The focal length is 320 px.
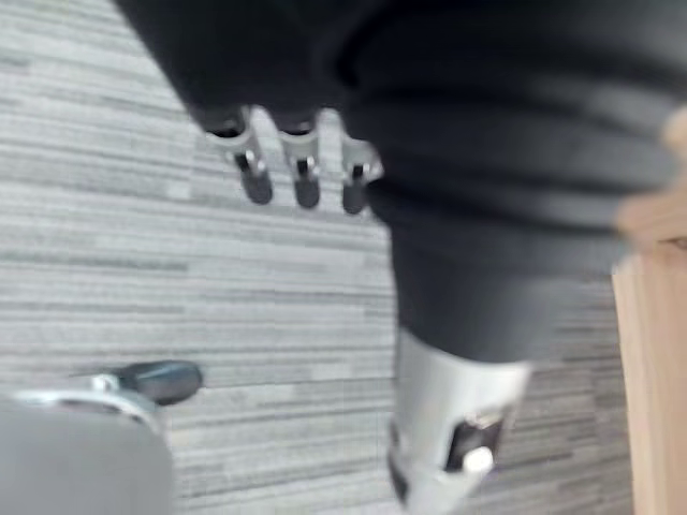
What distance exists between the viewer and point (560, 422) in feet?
2.536

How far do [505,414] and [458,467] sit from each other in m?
0.023

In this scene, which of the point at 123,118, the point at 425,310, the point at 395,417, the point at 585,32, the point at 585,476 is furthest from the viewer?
the point at 585,476

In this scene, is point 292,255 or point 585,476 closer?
point 292,255

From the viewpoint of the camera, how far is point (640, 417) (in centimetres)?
83.6

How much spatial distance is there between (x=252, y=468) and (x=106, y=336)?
0.319 metres

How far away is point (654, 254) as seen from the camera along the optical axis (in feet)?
2.880

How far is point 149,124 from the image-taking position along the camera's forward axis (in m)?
0.582

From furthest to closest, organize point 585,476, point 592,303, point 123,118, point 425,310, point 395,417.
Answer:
point 592,303
point 585,476
point 123,118
point 395,417
point 425,310

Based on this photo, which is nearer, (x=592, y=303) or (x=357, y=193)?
(x=357, y=193)

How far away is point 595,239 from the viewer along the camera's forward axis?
5.3 centimetres

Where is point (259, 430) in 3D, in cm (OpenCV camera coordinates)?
(-16.0, 28.5, 55.9)

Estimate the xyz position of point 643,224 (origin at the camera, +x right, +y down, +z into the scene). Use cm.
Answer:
(71.6, -9.9, 79.8)

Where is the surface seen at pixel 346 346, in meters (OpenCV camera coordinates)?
(-0.012, 0.157, 0.631)

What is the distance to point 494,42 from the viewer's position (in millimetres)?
38

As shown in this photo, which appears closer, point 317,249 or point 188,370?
point 188,370

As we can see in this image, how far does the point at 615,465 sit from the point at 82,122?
136.7 cm

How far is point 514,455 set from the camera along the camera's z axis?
716 mm

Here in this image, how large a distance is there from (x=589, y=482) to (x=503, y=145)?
1.060m

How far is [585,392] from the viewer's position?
0.812 meters

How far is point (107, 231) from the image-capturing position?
1.748ft

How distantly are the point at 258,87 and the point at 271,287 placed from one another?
1.853 feet

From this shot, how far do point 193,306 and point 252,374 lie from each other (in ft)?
0.513
